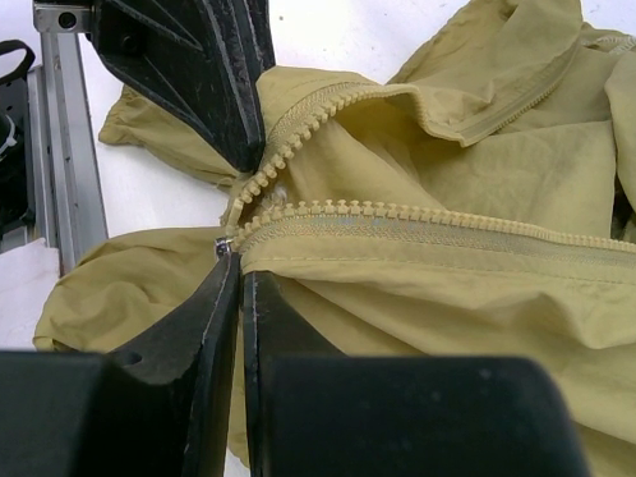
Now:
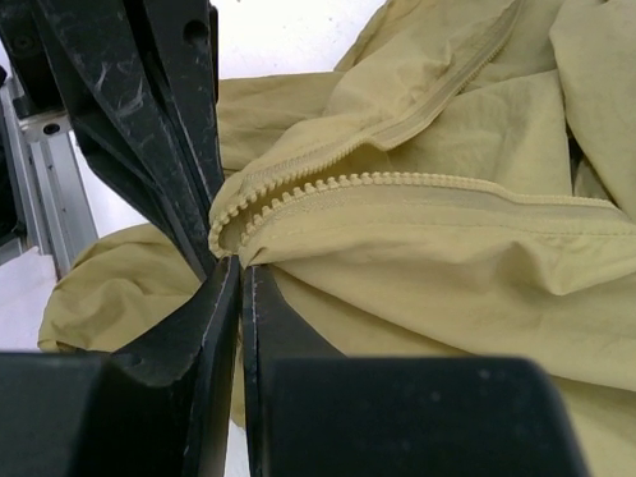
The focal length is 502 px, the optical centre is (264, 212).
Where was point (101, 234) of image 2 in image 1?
[112, 234]
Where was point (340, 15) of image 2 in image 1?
[382, 46]
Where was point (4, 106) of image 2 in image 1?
[30, 93]
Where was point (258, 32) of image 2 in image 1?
[297, 52]
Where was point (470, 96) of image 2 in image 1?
[512, 136]
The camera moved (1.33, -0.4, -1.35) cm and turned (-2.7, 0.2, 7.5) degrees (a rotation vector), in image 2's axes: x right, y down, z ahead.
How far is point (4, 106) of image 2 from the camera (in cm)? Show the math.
In image 1: (30, 93)
Lens distortion: small
With the camera's turn undone = (30, 93) rotated by (2.7, -0.2, -7.5) degrees = (10, 100)
Parallax in x = 10 − 4 = 6 px, too small to triangulate
Depth by eye ≈ 51.2 cm
